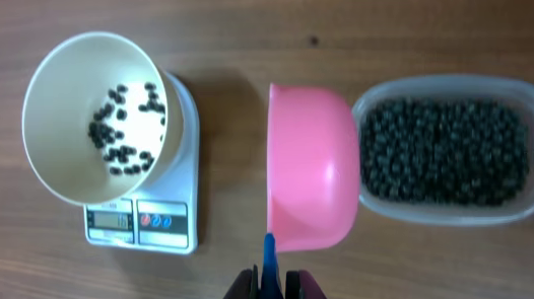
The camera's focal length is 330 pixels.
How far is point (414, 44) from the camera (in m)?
0.343
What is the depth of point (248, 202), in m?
0.383
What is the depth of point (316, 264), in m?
0.364
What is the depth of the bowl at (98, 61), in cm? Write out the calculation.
Physical size: about 16.2 cm
Edge pixels: (58, 45), (136, 189)
Size in pixels = sqrt((136 - 58)^2 + (189 - 45)^2) = 164 px
Distance from the camera = focal length * physical size / size in pixels = 330 * 16.2 / 164 = 32.6 cm
